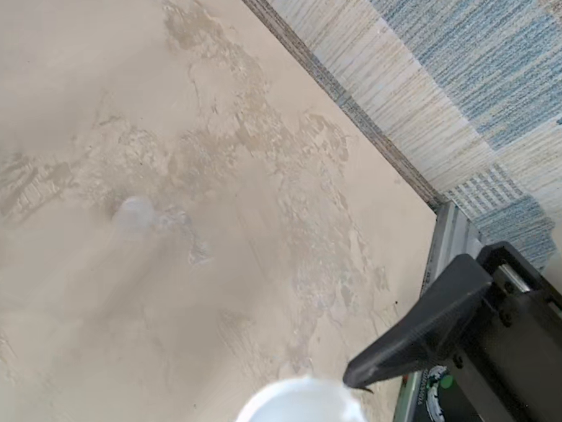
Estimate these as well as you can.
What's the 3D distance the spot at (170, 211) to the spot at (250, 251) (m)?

approximately 0.082 m

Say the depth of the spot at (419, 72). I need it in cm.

approximately 57.4 cm

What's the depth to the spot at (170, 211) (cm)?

approximately 36.8 cm

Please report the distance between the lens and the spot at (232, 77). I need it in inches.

approximately 19.1 in

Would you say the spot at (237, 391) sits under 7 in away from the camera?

no

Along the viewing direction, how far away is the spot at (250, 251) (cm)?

approximately 39.9 cm

